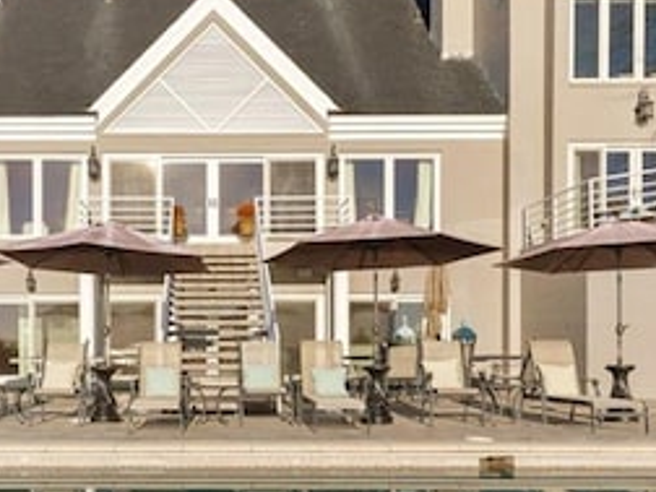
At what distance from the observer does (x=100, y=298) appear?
17407mm

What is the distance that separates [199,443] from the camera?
33.2ft

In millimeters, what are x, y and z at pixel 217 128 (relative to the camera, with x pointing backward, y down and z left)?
(-20017, -2572, 2517)

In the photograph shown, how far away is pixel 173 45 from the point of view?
19915 mm

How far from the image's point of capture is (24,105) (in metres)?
20.1

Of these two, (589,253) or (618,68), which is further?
(618,68)

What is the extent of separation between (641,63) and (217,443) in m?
15.6

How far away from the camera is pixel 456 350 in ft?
47.4

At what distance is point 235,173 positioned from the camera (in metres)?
20.1

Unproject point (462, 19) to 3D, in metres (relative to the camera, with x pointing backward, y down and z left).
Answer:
(-23.52, -5.47, -3.14)

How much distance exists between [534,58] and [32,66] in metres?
11.8

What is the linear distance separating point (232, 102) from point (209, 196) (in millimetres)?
2126

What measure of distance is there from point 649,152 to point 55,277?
13.6 metres

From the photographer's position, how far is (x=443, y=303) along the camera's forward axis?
19.5 m

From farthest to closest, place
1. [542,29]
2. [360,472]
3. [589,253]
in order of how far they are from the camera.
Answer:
1. [542,29]
2. [589,253]
3. [360,472]

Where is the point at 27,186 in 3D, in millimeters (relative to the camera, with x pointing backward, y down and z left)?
(-19708, -1389, 6850)

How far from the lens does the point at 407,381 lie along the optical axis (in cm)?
1377

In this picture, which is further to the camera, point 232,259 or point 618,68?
point 618,68

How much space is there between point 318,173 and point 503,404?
724cm

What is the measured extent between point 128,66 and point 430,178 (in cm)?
768

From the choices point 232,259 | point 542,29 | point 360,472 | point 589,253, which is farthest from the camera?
point 542,29

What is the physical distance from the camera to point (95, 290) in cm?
1730

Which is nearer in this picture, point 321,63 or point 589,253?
point 589,253
